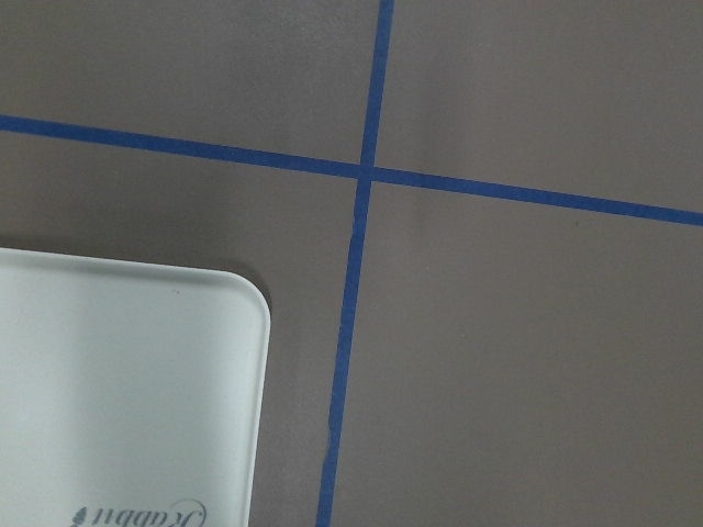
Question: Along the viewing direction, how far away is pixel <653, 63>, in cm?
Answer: 38.4

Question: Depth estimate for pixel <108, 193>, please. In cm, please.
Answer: 33.9

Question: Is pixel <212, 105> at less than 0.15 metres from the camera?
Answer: No.

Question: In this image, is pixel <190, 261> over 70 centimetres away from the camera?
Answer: No.

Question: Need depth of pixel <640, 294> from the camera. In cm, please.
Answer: 38.8

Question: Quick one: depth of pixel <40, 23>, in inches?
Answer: 13.0

